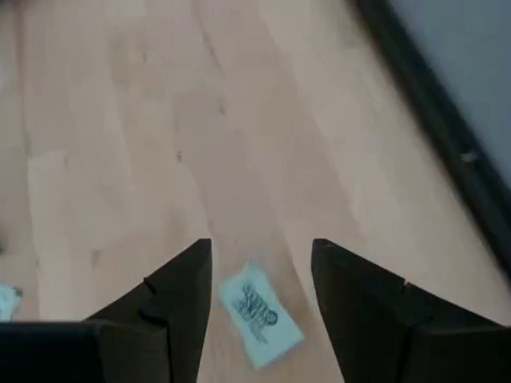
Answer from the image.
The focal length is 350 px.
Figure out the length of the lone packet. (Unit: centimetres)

5.5 centimetres

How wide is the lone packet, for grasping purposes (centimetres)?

3.1 centimetres

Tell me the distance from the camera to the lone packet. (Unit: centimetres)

21.2 centimetres

